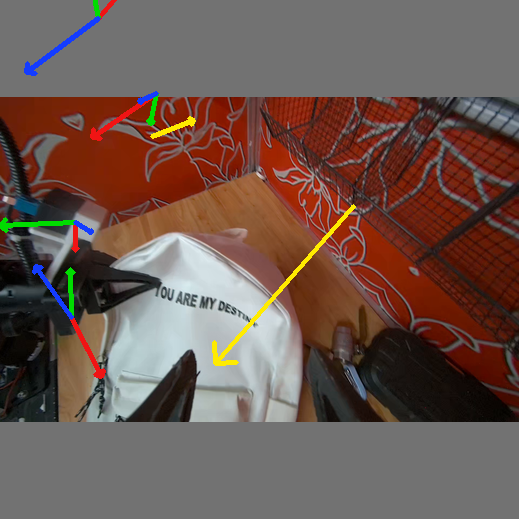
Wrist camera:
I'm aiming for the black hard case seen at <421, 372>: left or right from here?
right
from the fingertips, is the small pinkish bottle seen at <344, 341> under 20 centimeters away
no
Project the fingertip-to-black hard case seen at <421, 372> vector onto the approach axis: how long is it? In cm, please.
14.9
